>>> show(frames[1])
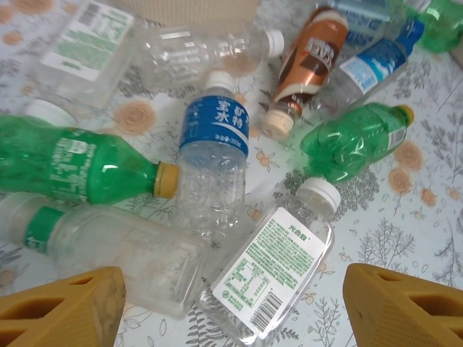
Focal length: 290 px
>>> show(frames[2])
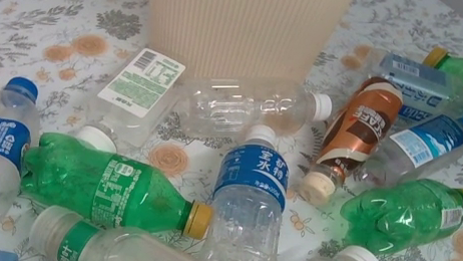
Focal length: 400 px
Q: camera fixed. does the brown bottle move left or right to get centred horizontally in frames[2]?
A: left
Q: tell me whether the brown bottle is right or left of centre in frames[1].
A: right
